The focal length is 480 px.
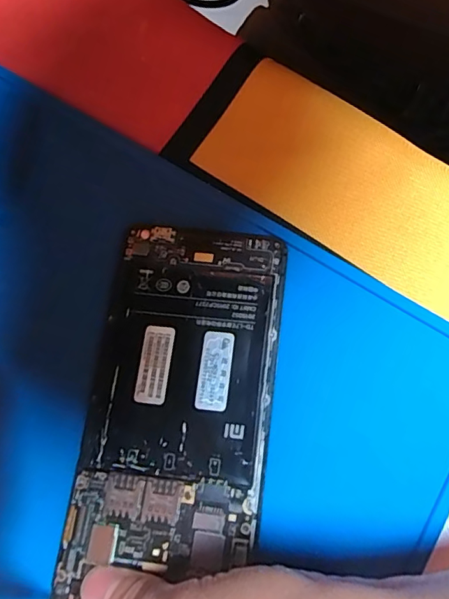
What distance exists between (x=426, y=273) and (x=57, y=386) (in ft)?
0.537

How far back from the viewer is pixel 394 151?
0.212m

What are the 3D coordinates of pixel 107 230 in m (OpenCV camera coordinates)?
(-0.052, -0.033, 0.224)

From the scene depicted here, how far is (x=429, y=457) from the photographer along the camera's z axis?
0.638 feet

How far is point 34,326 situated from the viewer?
0.732ft

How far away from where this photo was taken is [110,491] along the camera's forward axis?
202 mm

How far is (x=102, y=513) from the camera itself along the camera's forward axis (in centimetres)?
20.3

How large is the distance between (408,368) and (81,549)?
0.142m

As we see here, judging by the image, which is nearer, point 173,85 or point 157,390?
point 157,390

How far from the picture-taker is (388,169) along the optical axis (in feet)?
0.691

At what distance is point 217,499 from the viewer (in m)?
0.197

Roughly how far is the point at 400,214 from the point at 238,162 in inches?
3.15

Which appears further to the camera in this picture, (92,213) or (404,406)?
(92,213)

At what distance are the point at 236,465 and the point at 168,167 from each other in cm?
13.2

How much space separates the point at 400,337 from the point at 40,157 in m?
0.185

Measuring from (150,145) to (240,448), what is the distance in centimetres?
14.2

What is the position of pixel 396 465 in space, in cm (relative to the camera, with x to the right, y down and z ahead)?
(6.9, 6.5, 19.7)

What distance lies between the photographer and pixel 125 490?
0.201m

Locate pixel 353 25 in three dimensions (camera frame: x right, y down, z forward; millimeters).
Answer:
(87, -185, 292)

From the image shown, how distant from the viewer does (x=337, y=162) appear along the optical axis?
0.215 metres

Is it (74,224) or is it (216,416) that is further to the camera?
(74,224)
